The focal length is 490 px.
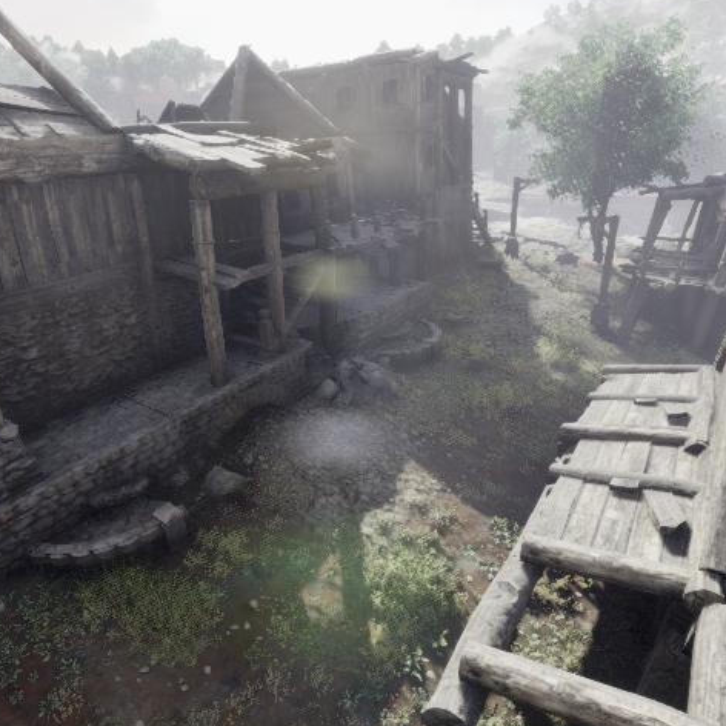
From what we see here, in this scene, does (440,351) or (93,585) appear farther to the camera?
(440,351)

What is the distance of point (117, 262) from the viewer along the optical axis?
11441 mm

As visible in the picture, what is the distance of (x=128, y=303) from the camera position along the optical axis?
38.9 ft

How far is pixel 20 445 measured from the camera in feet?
27.5

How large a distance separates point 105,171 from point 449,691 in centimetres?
1158

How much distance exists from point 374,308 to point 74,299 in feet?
30.5

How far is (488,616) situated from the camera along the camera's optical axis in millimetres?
6814

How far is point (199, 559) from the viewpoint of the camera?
9.09m

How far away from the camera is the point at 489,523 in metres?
11.2

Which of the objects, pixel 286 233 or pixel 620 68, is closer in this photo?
pixel 286 233

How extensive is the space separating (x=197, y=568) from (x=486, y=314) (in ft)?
53.5

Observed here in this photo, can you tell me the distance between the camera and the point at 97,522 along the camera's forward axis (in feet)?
30.2

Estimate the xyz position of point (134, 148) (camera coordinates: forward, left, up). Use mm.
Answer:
(10621, 5153, 4831)

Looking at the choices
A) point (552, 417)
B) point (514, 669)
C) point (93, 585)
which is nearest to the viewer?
point (514, 669)

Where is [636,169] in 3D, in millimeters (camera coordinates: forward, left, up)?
(27374, -14738, 10524)

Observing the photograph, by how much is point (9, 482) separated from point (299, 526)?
212 inches

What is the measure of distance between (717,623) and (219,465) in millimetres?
9096

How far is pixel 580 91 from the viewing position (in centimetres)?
2776

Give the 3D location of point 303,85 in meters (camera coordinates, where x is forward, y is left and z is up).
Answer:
(23.10, 2.89, 13.36)

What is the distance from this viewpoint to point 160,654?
7.65 m

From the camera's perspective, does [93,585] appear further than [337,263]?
No

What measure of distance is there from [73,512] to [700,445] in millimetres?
11707

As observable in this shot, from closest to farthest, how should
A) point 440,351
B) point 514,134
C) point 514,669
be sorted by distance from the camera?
point 514,669, point 440,351, point 514,134
